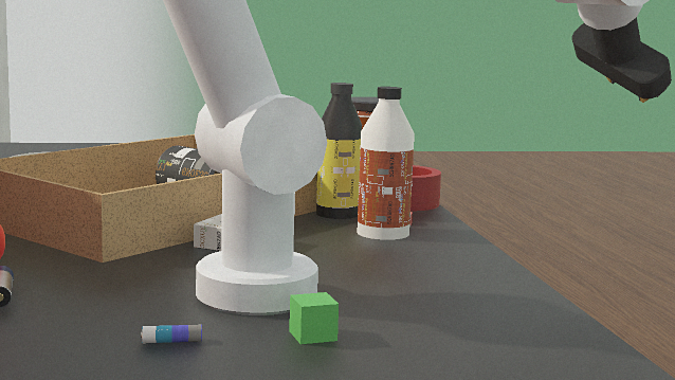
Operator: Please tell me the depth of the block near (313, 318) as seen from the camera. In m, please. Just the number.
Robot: 0.83
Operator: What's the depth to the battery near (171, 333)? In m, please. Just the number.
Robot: 0.82
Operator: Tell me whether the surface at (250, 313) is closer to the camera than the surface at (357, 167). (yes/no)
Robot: yes
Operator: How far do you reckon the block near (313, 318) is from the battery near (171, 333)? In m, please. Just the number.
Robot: 0.12
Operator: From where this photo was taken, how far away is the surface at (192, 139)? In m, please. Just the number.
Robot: 1.48
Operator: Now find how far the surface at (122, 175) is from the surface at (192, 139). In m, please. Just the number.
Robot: 0.14
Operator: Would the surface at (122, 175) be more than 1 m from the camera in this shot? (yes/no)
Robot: yes
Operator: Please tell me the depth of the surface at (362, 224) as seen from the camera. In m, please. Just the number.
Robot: 1.20
